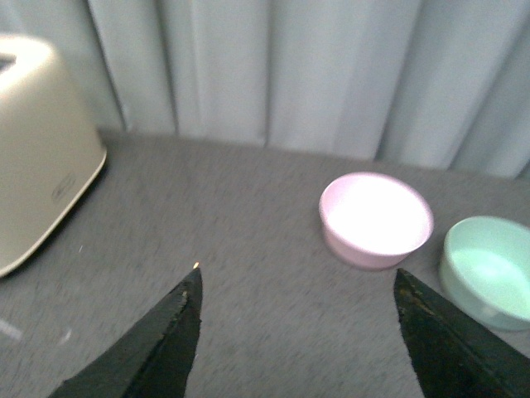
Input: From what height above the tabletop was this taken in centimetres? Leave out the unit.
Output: 30.3
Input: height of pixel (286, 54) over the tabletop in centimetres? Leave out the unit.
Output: 14.0
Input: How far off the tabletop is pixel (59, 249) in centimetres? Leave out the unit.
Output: 0.0
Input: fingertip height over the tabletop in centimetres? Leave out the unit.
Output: 21.6
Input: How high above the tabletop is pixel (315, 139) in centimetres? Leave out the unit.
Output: 2.1
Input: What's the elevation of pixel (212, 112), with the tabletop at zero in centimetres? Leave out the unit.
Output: 5.2
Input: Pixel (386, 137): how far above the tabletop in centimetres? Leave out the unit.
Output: 2.2
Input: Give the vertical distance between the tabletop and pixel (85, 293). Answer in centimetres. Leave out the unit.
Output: 0.0
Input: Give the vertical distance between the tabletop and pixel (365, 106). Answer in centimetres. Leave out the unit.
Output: 8.6
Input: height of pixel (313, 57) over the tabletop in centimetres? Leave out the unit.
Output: 14.3
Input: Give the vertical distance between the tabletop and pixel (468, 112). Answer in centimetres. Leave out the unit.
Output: 9.0
